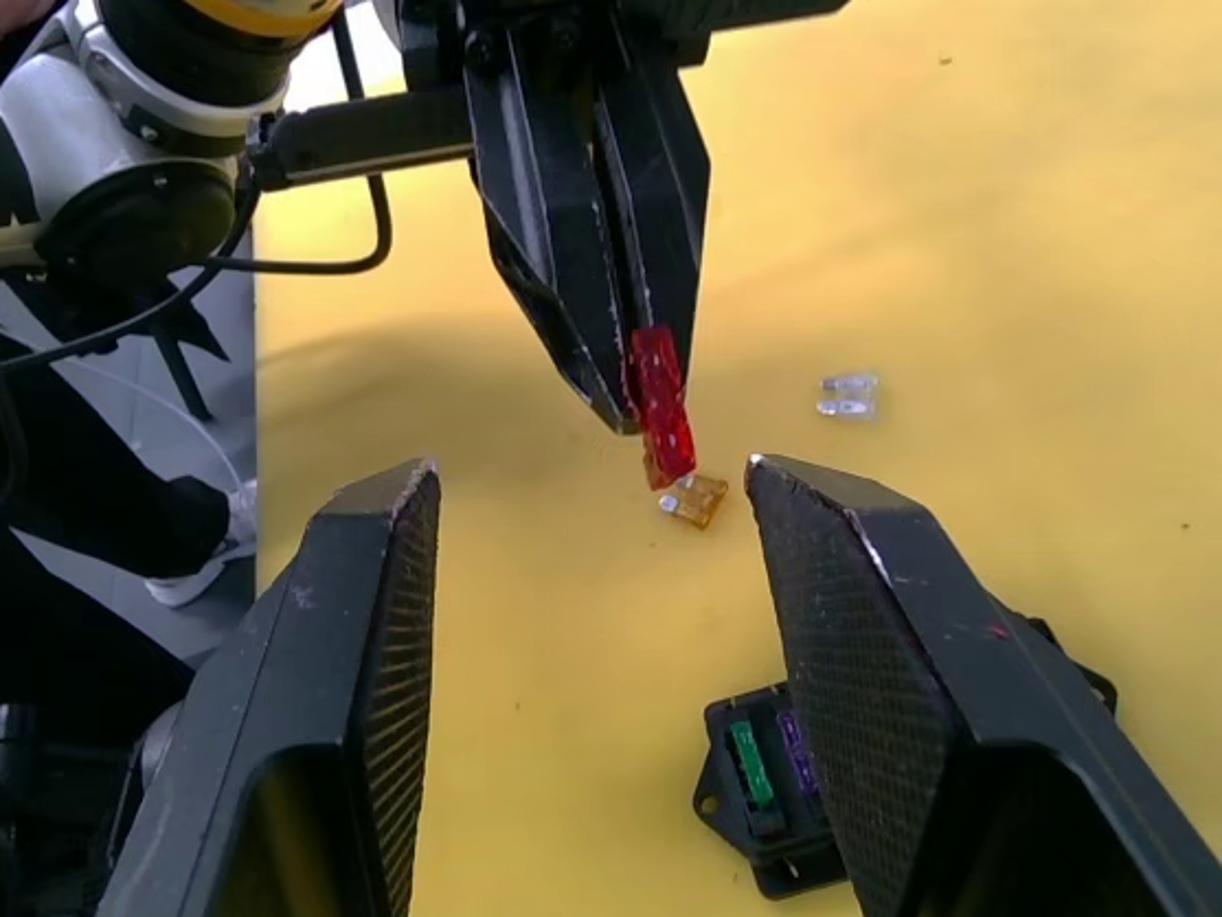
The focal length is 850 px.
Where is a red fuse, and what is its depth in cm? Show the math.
Position in the image: (654, 371)
Opposite edges: (644, 330), (674, 481)
Span in the image = sqrt((674 - 644)^2 + (481 - 330)^2) = 154 px
Physical span: about 2.1 cm
Depth = focal length * physical span / span in the image = 850 * 2.1 / 154 = 11.6 cm
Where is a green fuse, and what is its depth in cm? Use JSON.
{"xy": [747, 746], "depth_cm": 21.4}
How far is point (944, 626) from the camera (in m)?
0.063
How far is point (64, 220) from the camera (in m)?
0.269
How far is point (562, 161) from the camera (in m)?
0.129
